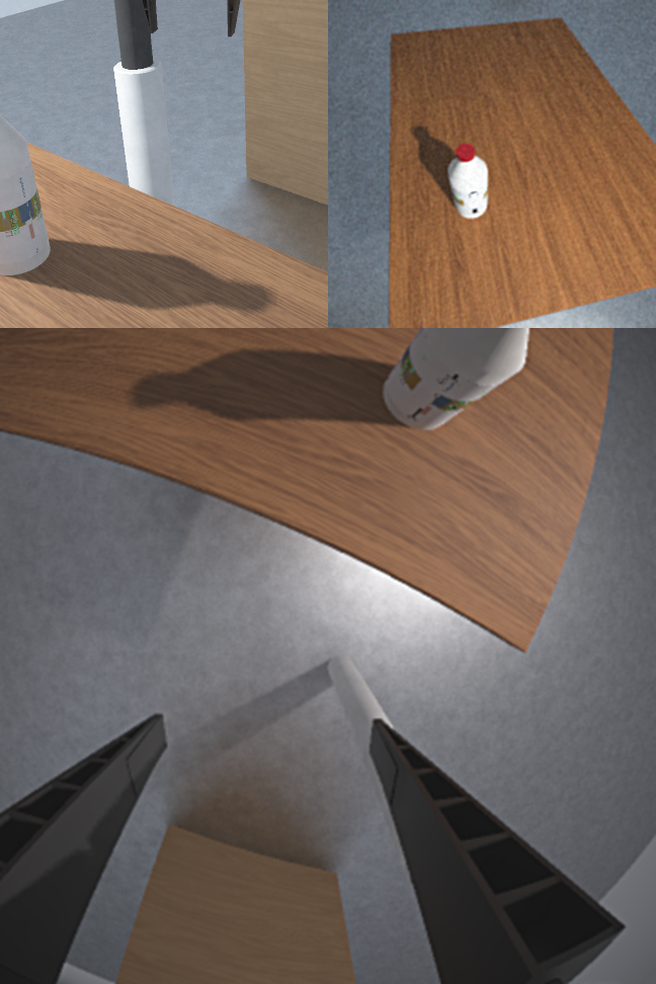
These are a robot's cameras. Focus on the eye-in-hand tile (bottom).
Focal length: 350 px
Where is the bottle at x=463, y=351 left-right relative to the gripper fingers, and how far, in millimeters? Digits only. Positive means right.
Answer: +114
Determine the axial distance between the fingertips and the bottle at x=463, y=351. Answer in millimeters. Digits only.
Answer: 41
